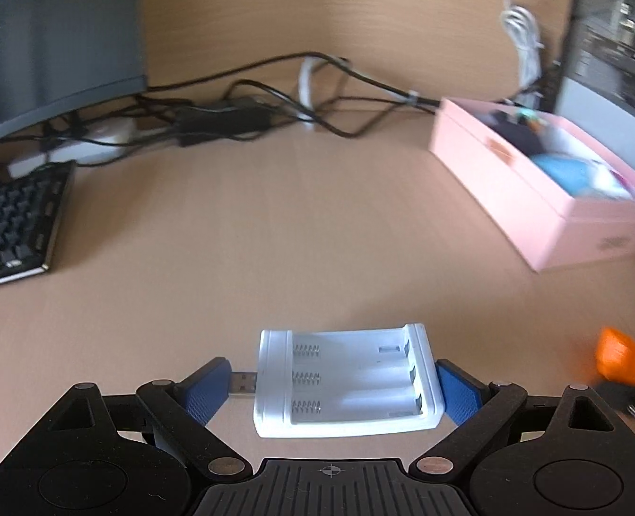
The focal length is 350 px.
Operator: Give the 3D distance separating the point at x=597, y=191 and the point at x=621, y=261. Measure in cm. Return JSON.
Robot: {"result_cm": 8.6}
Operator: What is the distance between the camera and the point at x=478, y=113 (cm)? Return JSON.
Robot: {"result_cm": 33.4}
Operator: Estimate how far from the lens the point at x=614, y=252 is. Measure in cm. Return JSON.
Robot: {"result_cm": 23.8}
